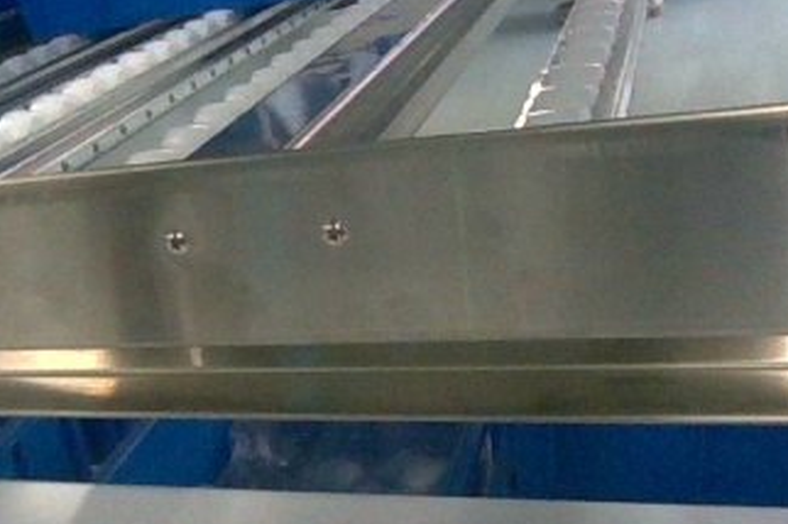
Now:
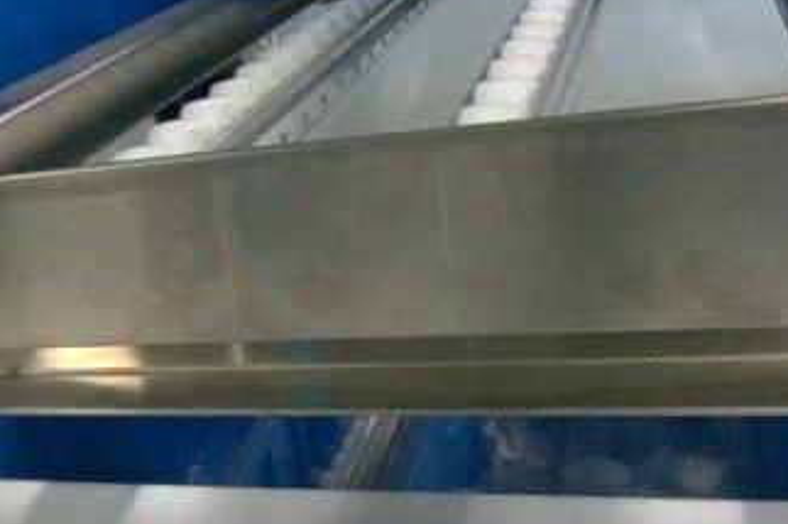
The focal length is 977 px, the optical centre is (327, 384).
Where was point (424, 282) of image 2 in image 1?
[401, 287]
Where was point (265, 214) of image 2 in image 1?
[244, 218]
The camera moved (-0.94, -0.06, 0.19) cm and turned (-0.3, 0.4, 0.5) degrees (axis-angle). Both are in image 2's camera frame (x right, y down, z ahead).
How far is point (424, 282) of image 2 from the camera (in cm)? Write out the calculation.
In image 1: (401, 287)
Lens distortion: small
Corrected for the turn = (401, 287) rotated by (0.3, -0.4, -0.5) degrees = (393, 281)
Disparity in x = 393 - 424 = -31 px
Pixels from centre = 393 - 327 = 66 px
Depth = (focal length × move right - pixels from centre × move ahead) / disparity = (977 × (-0.94) - 66 × 0.19) / (-31) = (-918.38 - 12.54) / (-31) = -930.92 / (-31) = 30.0 cm
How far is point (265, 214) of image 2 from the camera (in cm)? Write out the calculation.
In image 1: (244, 218)
Lens distortion: small
Corrected for the turn = (244, 218) rotated by (0.3, -0.4, -0.5) degrees = (236, 213)
Disparity in x = 236 - 265 = -29 px
Pixels from centre = 236 - 327 = -91 px
Depth = (focal length × move right - pixels from centre × move ahead) / disparity = (977 × (-0.94) - (-91) × 0.19) / (-29) = (-918.38 - (-17.29)) / (-29) = -901.09 / (-29) = 31.1 cm
